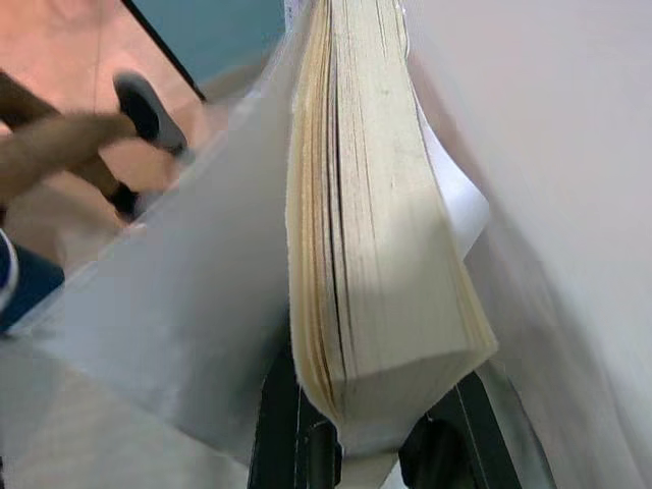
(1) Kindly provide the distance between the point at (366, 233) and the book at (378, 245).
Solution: 0.003 meters
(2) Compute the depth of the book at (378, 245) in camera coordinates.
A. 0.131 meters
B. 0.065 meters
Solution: B
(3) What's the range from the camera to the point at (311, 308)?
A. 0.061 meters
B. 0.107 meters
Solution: A
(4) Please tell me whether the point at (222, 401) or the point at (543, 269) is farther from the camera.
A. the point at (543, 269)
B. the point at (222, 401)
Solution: A
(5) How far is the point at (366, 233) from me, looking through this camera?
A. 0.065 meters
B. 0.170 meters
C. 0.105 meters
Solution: A
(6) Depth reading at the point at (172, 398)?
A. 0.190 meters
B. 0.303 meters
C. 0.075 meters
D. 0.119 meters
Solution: C
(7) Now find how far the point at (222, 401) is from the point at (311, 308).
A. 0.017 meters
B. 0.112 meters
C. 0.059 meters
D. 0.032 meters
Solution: D
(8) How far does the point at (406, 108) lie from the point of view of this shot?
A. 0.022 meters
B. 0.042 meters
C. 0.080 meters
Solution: C
